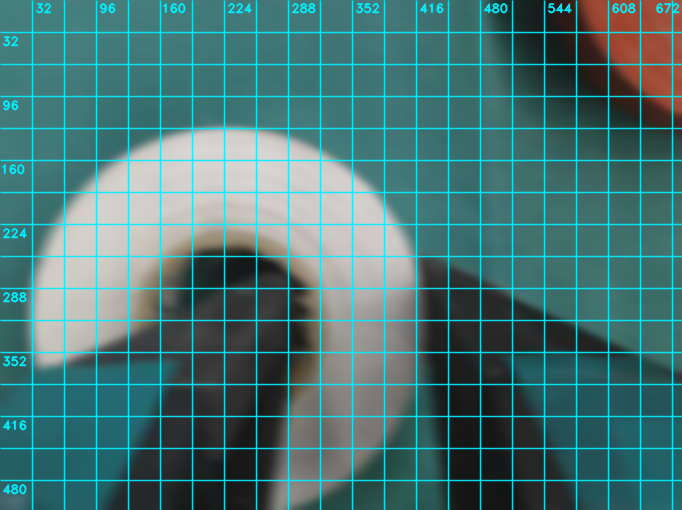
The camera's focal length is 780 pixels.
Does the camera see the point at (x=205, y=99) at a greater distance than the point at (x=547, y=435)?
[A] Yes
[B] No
[A]
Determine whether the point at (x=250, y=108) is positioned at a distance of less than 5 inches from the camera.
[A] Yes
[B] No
[B]
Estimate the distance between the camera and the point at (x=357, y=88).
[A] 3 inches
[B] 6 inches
[B]
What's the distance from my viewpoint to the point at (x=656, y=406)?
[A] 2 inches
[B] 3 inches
[B]
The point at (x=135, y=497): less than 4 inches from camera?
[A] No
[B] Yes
[B]
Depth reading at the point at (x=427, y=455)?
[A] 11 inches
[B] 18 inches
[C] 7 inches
[C]
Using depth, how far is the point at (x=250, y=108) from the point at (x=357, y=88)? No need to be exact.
1 inch
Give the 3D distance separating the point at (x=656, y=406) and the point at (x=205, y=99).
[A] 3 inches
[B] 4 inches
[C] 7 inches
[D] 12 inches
[B]
